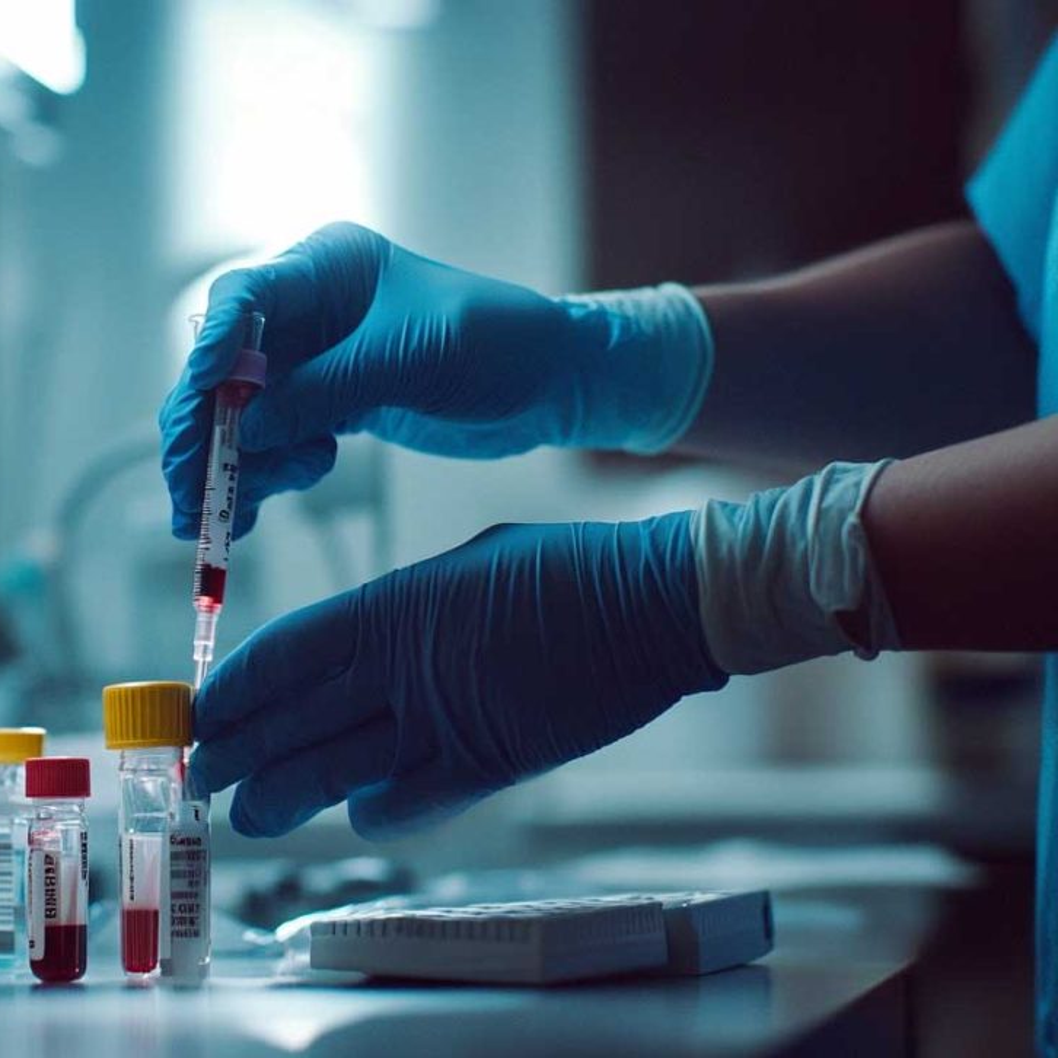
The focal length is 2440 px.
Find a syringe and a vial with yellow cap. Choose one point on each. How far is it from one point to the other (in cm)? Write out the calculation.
Syringe: pixel (223, 491), depth ≈ 82.0 cm
Vial with yellow cap: pixel (159, 831), depth ≈ 76.4 cm
Difference across the image ≈ 10.9 cm
Depth difference = 82.0 − 76.4 = 5.6 cm
Total distance = √(difference across the image² + depth difference²) = √(10.9² + 5.6²) = 12.3 cm
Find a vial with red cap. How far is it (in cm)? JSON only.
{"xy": [57, 867], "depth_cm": 75.5}
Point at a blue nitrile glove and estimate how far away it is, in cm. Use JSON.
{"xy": [427, 367], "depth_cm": 89.2}
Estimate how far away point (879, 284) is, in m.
0.99
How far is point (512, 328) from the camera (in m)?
0.91
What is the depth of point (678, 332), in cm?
96.4
